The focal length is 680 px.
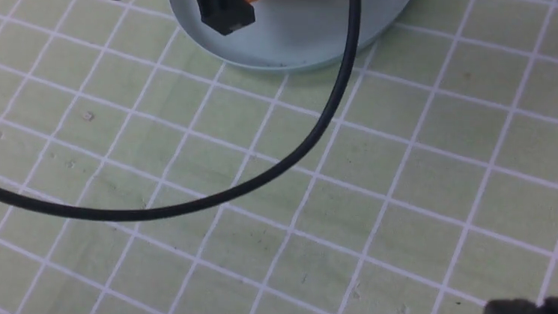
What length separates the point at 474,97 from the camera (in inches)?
16.83

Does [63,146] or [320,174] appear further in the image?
[63,146]

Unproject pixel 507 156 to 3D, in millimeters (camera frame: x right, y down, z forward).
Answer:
(135, 0, 407)

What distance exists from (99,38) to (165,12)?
0.054m

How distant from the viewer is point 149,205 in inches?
17.58

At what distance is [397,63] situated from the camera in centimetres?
45.1

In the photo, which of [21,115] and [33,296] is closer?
[33,296]

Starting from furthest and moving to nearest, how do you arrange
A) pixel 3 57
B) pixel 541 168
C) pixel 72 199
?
pixel 3 57 > pixel 72 199 > pixel 541 168

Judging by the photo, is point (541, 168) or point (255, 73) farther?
point (255, 73)

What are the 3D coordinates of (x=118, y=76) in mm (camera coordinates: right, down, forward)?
(-117, -59, 498)

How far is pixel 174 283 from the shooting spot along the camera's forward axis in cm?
41.9

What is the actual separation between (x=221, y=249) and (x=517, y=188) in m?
0.180

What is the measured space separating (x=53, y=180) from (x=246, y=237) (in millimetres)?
151

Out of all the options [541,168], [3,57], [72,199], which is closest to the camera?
[541,168]

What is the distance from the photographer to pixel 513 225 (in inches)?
15.27

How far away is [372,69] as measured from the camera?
45.2 centimetres

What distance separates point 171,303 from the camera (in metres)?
0.414

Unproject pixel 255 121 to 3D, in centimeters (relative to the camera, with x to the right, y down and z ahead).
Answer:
(-1.6, -2.4, 45.6)

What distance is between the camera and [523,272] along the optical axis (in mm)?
376

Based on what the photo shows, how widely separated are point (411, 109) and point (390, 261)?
3.94 inches

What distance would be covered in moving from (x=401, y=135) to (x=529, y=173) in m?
0.078

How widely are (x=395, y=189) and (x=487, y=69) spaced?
3.87 inches

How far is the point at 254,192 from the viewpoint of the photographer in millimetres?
433
